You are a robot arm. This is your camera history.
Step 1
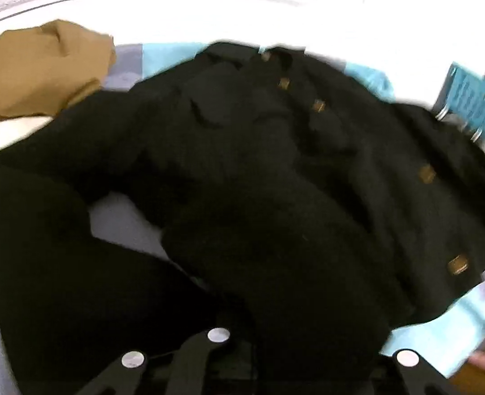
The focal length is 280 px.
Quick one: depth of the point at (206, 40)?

~409 mm.

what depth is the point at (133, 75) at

~377 mm.

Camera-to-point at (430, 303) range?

~133 mm.

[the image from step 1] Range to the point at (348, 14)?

~440 mm.

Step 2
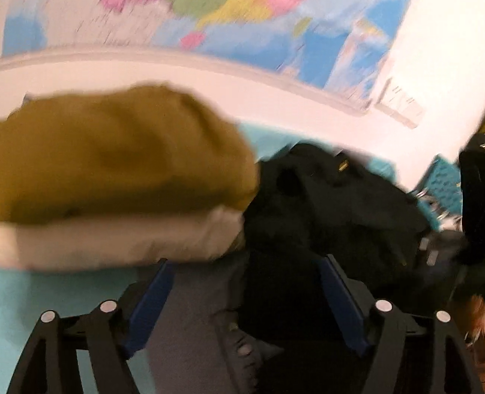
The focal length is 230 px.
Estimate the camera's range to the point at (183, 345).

~159 mm.

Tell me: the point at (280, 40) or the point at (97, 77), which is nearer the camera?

The point at (97, 77).

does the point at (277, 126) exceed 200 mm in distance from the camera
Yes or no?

Yes.

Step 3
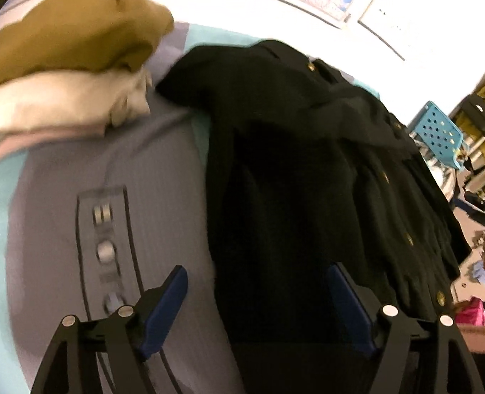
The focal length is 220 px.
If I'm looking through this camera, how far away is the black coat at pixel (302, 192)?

~151 mm.

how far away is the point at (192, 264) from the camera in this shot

~118 mm.

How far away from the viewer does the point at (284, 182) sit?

~154 mm.

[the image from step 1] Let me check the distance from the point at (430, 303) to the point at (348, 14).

~545 mm.

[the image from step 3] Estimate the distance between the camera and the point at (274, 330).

~97 mm.

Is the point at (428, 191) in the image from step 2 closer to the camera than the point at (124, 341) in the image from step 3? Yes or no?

No.

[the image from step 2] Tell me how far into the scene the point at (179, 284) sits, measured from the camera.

~200 mm.

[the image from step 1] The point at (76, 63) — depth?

~199 mm.

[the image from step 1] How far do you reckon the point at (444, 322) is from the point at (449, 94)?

~865 mm.

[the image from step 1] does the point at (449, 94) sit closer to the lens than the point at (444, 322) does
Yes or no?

No.

